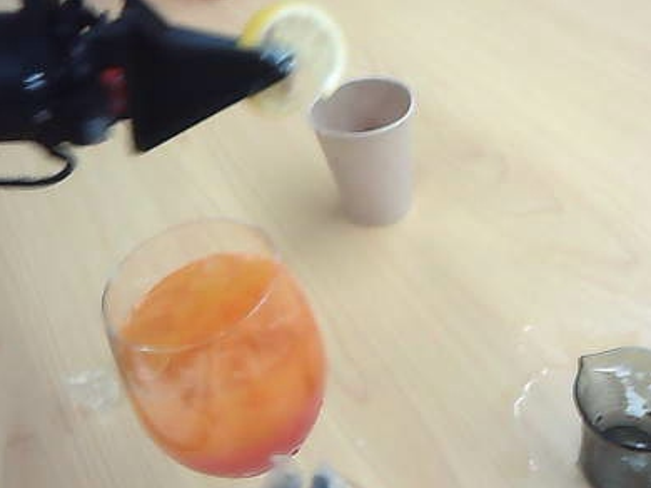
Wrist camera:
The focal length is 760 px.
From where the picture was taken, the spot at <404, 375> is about 47.3cm away.
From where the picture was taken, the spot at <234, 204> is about 62.5cm away.
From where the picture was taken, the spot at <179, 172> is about 67.3cm away.
